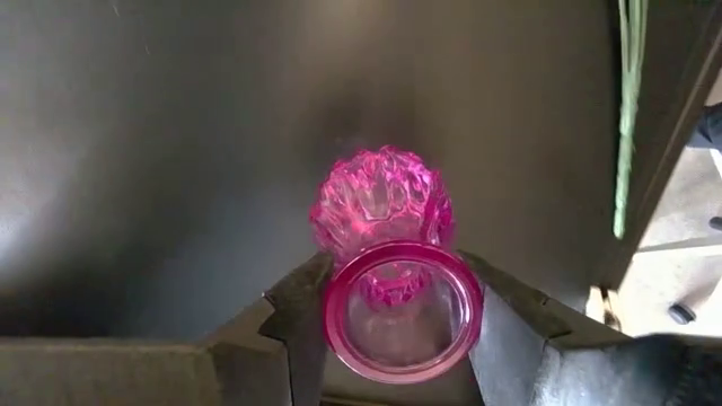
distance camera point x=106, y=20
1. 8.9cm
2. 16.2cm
2.

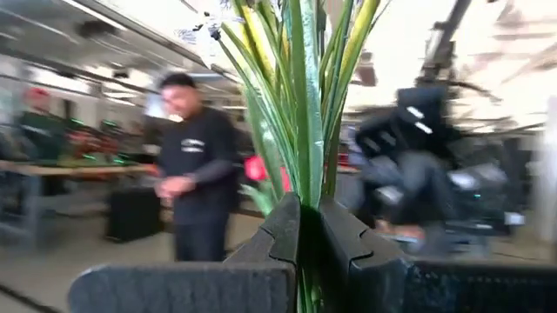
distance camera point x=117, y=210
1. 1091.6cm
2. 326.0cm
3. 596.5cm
2.

